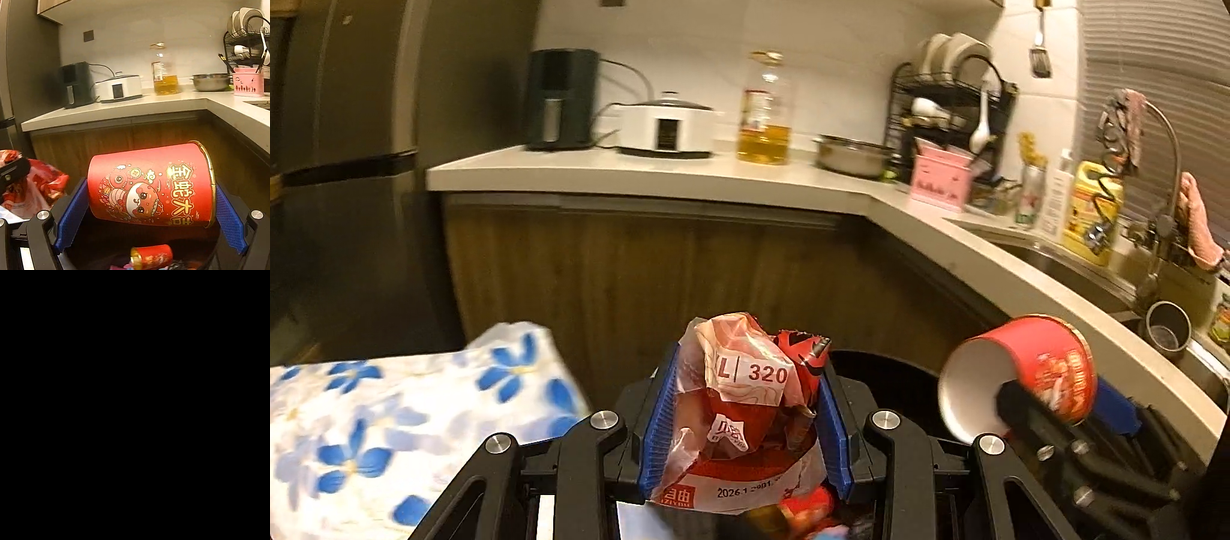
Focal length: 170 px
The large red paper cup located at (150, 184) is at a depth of 102 millimeters.
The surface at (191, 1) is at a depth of 979 millimeters.
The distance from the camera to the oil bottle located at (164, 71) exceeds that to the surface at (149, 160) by 864 millimeters.
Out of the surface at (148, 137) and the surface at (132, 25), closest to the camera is the surface at (148, 137).
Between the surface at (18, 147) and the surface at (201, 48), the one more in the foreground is the surface at (18, 147).
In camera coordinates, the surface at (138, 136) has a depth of 774 millimeters.
